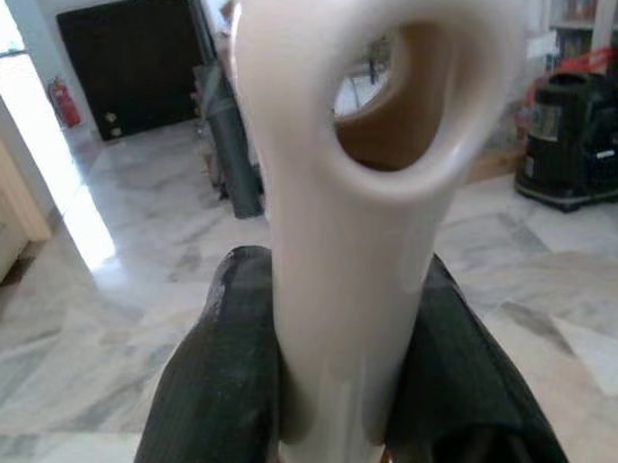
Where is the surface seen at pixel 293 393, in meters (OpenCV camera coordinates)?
(-0.002, 0.024, 0.069)

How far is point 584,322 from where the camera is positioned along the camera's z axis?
1.103 m

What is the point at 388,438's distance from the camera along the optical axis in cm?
7.5

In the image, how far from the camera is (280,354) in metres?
0.067

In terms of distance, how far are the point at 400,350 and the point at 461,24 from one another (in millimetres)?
45

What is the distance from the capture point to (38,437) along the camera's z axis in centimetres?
105.4

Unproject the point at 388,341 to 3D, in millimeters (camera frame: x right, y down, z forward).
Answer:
(11, 15, 62)

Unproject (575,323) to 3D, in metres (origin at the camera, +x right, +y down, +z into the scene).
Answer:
(0.633, 0.220, 1.107)

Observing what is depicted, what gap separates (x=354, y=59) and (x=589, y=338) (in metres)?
1.216

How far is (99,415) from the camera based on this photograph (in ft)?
3.570

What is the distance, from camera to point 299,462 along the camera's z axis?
0.078 metres

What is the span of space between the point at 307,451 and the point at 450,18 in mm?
68

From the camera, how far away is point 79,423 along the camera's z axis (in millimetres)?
1073

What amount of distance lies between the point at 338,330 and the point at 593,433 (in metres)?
1.053

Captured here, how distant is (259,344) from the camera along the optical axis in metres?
0.065

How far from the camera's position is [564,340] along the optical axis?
1068mm
